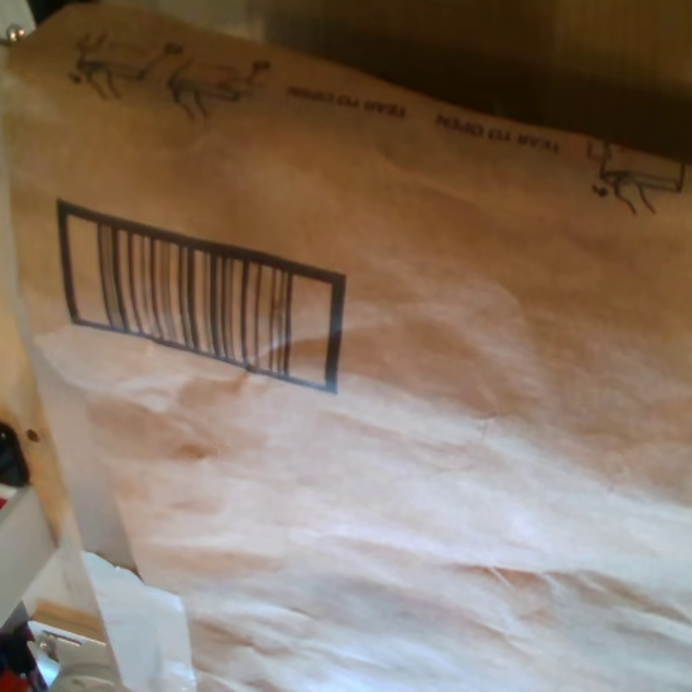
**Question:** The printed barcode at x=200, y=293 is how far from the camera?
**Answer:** 21.8 cm

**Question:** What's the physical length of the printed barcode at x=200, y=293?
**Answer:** 7.4 cm

